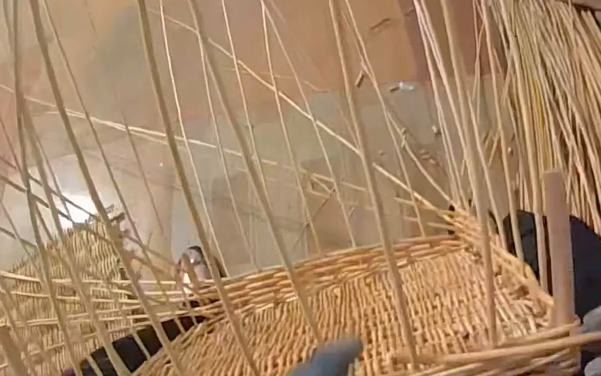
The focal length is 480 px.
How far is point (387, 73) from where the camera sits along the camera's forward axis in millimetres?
1099

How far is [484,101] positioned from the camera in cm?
97.9

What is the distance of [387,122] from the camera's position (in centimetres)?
97.2

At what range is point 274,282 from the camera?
0.729 meters
